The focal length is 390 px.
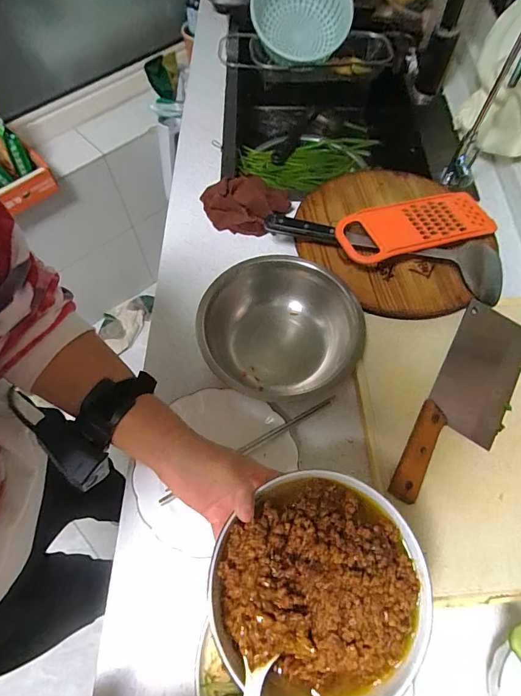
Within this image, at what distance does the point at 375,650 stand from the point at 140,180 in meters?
1.196

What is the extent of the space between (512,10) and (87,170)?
1068 millimetres

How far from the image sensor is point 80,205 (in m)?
1.270

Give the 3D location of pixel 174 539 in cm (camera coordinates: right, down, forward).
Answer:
(-9.5, 21.2, 42.5)

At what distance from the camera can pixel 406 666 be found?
0.275 m

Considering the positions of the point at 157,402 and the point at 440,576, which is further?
the point at 440,576

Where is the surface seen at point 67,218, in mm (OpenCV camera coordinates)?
(-639, -426, 1313)

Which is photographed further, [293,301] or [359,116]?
[359,116]

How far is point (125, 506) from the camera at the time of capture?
0.455 metres

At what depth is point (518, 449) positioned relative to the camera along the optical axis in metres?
0.469

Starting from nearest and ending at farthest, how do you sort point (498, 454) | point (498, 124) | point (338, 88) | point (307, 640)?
point (307, 640), point (498, 454), point (498, 124), point (338, 88)

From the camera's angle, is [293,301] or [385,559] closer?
[385,559]

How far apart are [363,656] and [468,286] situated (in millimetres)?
483

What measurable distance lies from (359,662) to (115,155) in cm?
122.4

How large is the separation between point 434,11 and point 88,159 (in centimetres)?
95.2

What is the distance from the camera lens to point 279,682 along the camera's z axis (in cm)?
27.9

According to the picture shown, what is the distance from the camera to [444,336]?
21.23 inches

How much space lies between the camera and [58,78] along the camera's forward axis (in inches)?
47.65

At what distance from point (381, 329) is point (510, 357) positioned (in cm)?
17.4

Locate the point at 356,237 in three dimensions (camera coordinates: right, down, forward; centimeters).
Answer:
(14.4, -16.4, 58.8)

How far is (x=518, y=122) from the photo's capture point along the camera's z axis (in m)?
0.676

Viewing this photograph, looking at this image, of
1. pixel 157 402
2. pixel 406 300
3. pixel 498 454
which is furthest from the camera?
pixel 406 300

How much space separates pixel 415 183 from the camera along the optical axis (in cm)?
70.5
